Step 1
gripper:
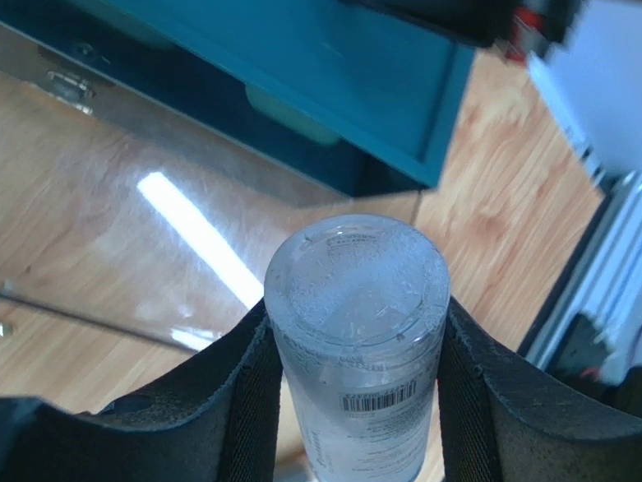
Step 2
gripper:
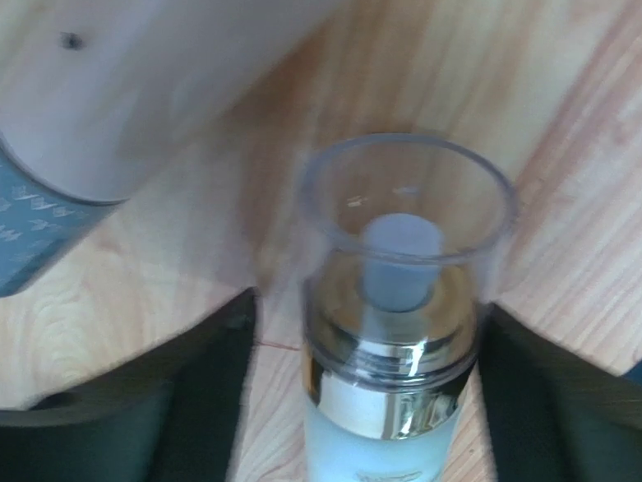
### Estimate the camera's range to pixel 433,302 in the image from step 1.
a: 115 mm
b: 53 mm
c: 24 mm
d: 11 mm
a: 115 mm

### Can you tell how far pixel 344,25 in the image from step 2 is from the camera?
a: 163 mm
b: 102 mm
b: 102 mm

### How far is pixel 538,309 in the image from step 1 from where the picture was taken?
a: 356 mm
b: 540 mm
b: 540 mm

